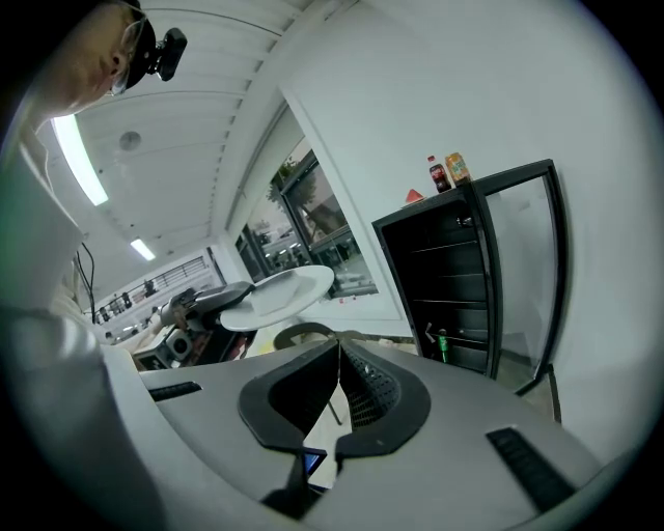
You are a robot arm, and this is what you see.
**Hey, which is nearer the camera, the surface at [223, 222] or the surface at [362, 244]?**
the surface at [362, 244]

**Need to know if the surface at [336, 139] is further from the camera than the surface at [450, 242].**
yes

**Report the point-to-point distance between the surface at [248, 245] and the surface at [450, 242].**
317.5 cm

**how far away is the surface at [257, 276] from the camera in this shot**
317.2 cm

